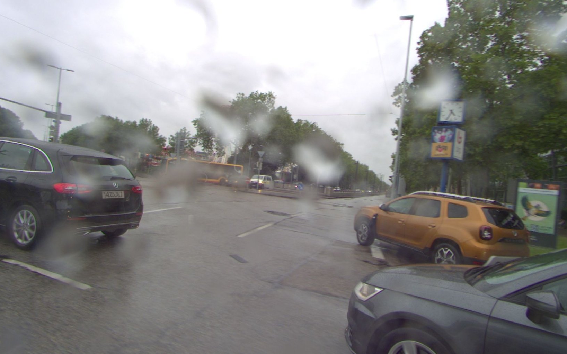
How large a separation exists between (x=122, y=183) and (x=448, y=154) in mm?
12778

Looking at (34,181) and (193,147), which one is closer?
(34,181)

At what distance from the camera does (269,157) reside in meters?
70.7

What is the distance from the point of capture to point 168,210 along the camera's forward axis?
10.5 metres

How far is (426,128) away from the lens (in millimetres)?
23163

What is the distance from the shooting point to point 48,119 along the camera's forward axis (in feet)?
105

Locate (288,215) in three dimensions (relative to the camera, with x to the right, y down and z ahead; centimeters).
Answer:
(19, 151, 1399)

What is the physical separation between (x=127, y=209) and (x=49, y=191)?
1.09 metres

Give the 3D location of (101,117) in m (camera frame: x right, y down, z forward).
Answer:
(-35.28, -11.17, 65.90)

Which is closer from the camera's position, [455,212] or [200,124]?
[455,212]

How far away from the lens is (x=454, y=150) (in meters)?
13.9

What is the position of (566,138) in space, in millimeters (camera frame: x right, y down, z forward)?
(16773, -2160, 20482)

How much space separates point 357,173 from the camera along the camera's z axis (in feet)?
224

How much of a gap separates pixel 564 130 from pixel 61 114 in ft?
129

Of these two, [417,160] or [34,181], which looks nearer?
[34,181]

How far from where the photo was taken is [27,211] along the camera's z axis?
4937 millimetres

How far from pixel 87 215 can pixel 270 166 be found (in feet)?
231

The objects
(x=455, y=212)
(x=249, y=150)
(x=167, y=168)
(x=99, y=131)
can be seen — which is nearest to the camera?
(x=455, y=212)

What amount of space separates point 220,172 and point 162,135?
2276 cm

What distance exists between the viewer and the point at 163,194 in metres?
14.9

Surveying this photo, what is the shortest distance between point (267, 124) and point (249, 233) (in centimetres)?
5436

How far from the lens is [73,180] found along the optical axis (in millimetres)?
4608

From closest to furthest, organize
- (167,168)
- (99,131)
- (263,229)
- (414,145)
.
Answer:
(263,229)
(414,145)
(167,168)
(99,131)
